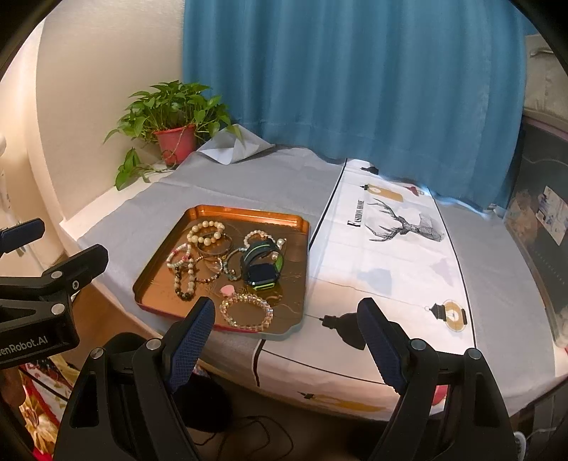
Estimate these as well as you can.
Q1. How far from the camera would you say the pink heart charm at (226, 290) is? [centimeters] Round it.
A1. Approx. 29 cm.

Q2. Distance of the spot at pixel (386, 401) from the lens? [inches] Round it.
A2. Approx. 8 in.

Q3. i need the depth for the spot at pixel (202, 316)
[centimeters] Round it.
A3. Approx. 9 cm.

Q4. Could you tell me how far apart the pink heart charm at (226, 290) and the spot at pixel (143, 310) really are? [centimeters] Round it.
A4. Approx. 14 cm.

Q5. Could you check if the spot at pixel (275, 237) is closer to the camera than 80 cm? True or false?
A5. True.

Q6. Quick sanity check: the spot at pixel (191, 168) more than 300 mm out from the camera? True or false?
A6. True.

